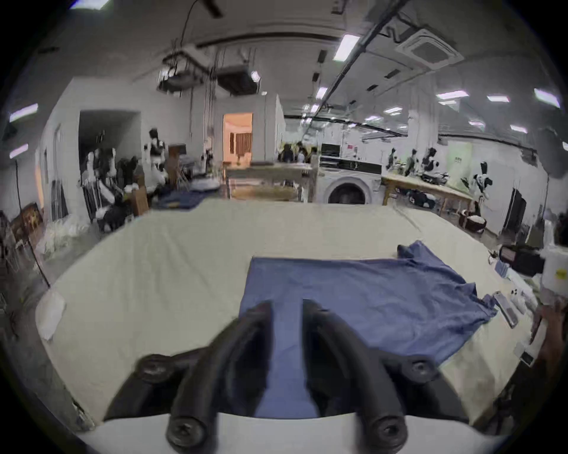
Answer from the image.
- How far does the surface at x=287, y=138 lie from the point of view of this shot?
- 7.30 m
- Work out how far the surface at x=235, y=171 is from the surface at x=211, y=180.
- 2.40 m
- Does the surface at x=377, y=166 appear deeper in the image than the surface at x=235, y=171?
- no
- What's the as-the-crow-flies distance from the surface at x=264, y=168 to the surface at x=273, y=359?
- 1.43 m
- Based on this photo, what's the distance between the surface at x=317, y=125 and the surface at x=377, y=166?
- 7.25 m
